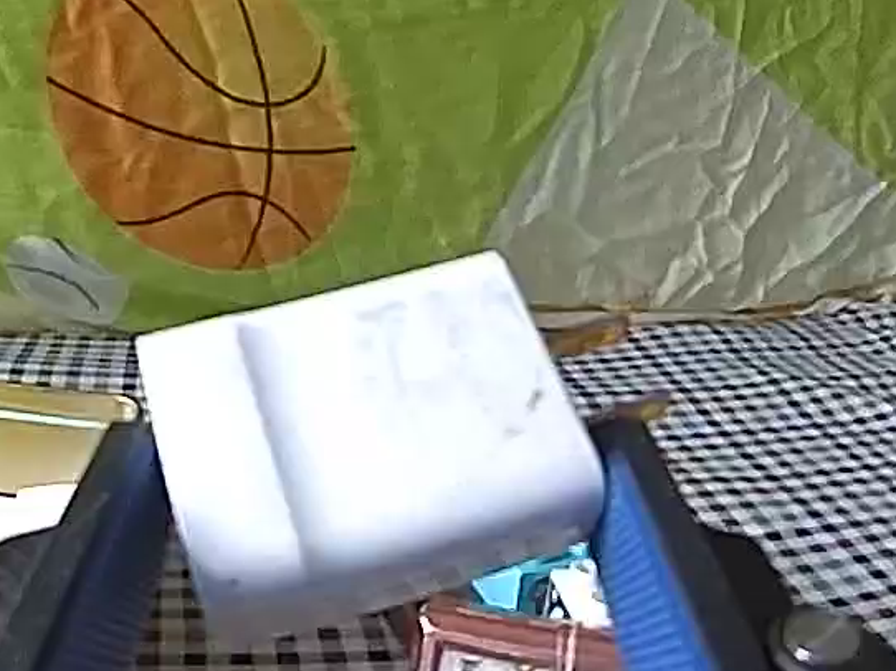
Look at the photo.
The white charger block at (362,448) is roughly 46 millimetres across.
